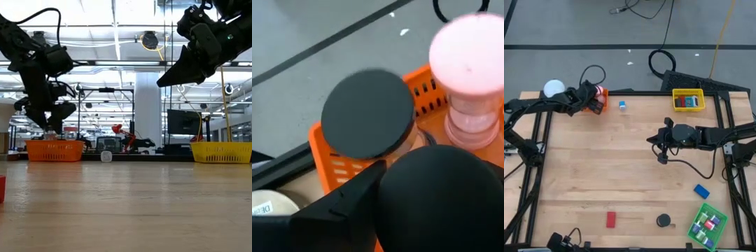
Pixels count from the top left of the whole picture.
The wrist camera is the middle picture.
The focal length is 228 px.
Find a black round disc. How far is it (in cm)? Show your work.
Location: (367, 114)
Edges: (324, 107), (414, 121)
Span in pixels = sqrt((414 - 324)^2 + (121 - 107)^2) = 91 px
Actual span: about 4.3 cm
Distance from the camera = focal length * actual span / span in pixels = 228 * 4.3 / 91 = 10.8 cm
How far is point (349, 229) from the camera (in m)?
0.06
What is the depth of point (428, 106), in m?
0.19
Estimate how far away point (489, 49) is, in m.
0.10
